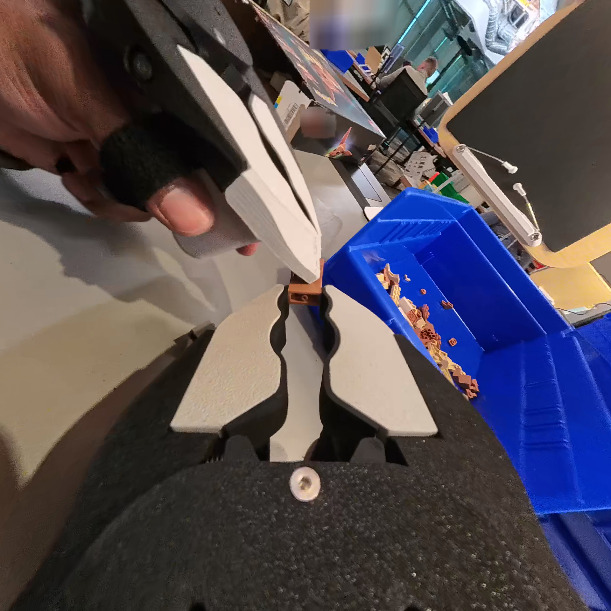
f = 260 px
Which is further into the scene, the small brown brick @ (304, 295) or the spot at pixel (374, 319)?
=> small brown brick @ (304, 295)
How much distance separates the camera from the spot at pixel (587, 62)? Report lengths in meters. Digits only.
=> 0.373
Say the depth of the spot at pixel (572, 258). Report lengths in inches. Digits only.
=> 16.1
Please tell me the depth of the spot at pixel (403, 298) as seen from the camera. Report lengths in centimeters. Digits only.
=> 29.0
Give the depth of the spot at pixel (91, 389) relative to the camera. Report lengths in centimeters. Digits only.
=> 12.5
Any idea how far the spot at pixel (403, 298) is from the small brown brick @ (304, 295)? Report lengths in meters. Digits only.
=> 0.197
